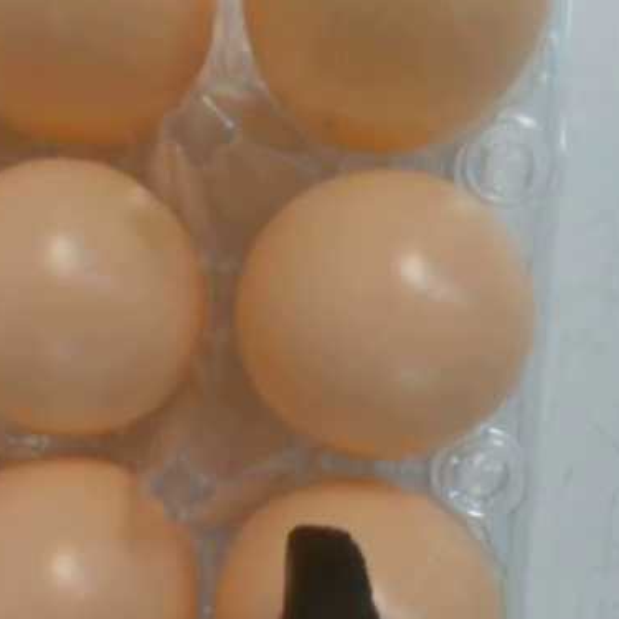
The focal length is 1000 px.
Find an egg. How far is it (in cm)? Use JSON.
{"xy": [385, 316], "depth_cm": 14.9}
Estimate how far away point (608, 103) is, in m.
0.191
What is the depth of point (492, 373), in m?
0.153
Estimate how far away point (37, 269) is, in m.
0.156
